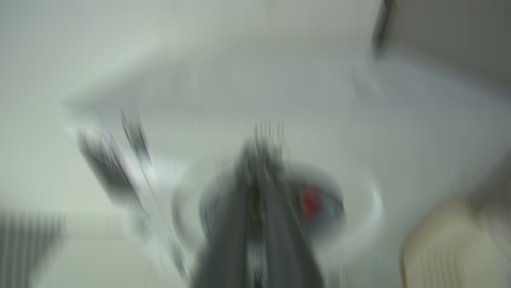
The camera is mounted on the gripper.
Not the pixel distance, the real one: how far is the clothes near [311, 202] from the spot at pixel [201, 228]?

337 mm

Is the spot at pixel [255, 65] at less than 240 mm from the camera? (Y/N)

N

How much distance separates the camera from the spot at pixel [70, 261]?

1266 mm

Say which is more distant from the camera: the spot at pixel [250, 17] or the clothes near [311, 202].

The spot at pixel [250, 17]

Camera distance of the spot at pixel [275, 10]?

726 mm

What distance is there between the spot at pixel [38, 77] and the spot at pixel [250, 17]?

994 mm

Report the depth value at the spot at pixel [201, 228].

505 mm

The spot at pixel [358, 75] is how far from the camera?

461 mm

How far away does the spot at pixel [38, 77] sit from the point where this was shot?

849 mm

